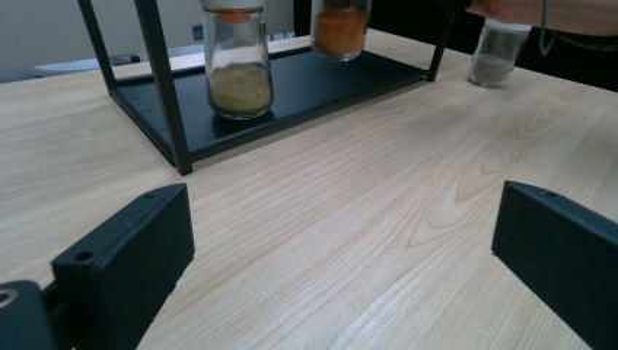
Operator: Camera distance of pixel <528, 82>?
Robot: Pixel <528, 82> sits 51.2 cm from the camera.
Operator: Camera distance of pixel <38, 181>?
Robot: Pixel <38, 181> sits 24.0 cm from the camera.
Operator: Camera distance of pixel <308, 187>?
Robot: Pixel <308, 187> sits 25.5 cm from the camera.
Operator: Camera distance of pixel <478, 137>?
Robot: Pixel <478, 137> sits 34.3 cm from the camera.
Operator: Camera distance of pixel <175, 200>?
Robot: Pixel <175, 200> sits 8.1 cm from the camera.
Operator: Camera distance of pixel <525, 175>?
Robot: Pixel <525, 175> sits 28.8 cm from the camera.
